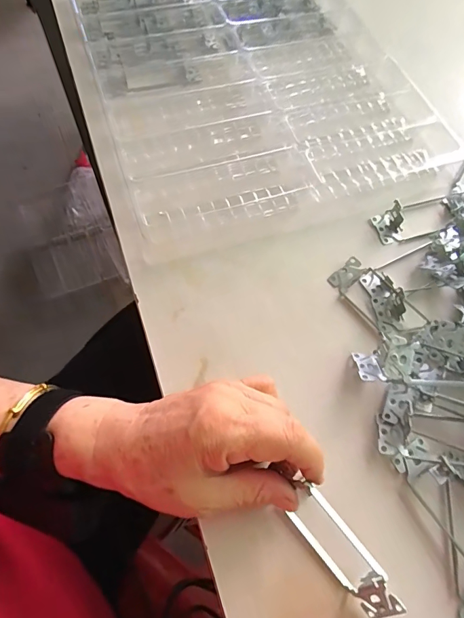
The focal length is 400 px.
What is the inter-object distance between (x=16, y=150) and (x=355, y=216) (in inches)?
60.20

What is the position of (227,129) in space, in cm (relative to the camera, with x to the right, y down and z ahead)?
(-0.4, -19.1, 41.5)

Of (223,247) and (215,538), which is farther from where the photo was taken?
(223,247)

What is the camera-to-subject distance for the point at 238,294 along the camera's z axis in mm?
346

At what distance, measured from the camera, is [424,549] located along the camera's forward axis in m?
0.27

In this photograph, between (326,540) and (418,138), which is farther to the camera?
(418,138)

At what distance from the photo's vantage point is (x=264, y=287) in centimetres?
35.1

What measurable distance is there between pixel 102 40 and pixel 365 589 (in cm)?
58.4

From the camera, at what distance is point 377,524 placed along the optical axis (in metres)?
0.28

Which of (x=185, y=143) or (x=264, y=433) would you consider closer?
(x=264, y=433)

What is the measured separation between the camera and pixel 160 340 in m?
0.33

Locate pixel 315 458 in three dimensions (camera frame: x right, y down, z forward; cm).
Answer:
(5.1, 9.1, 24.6)

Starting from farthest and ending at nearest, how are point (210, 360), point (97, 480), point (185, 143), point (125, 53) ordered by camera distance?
point (125, 53)
point (185, 143)
point (210, 360)
point (97, 480)

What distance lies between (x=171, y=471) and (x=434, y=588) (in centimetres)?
19.3

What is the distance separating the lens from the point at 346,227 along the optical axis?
382mm

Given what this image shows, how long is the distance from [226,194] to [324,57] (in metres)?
0.24

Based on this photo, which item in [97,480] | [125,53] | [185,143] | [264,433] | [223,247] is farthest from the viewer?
[125,53]

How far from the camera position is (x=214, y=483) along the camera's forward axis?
0.813ft

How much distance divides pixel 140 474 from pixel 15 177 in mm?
1597

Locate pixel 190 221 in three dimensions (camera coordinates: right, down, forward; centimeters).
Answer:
(-3.8, -8.4, 37.6)

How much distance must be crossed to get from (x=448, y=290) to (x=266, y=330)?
0.17 metres

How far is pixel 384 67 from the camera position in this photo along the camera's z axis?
448 millimetres

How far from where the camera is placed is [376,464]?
0.29 meters
